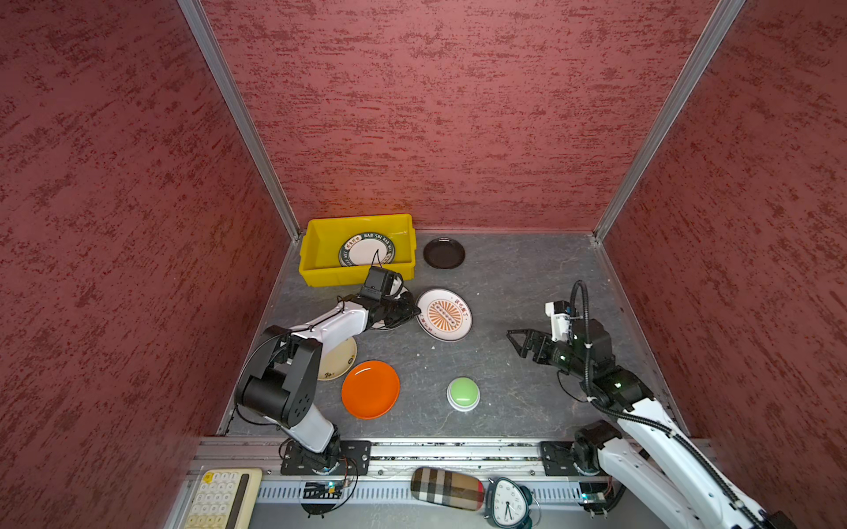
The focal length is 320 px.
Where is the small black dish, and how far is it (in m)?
(443, 252), 1.167 m
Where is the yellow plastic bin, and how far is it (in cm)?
(320, 265), 113.0 cm
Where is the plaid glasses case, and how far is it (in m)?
(439, 486), 0.690 m
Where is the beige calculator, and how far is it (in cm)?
(222, 492), 68.8 cm
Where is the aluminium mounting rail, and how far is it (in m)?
(396, 457), 0.765 m
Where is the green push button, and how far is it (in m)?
(463, 394), 0.832 m
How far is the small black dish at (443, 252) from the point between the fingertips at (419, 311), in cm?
31.0
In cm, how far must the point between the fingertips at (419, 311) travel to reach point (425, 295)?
6.0
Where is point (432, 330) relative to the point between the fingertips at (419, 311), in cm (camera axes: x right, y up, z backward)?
3.7, -5.2, 2.0
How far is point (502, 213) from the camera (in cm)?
122.4
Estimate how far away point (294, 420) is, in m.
0.466
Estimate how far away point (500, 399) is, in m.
0.847
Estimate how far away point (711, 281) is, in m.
0.784
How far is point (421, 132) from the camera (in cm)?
95.9
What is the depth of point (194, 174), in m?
0.757
